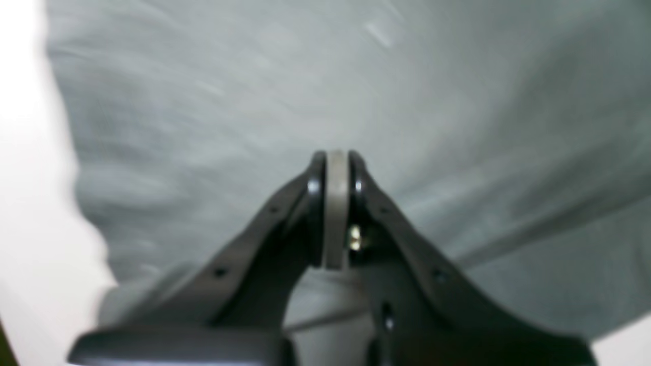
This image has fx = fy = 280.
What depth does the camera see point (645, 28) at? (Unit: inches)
Roughly 4.6 inches.
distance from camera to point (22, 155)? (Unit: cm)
Roughly 20.3 centimeters.
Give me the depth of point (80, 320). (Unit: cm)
Roughly 20.0 centimeters.
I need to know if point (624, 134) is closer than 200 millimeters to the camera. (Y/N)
Y.
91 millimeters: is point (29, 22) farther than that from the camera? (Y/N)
Y.
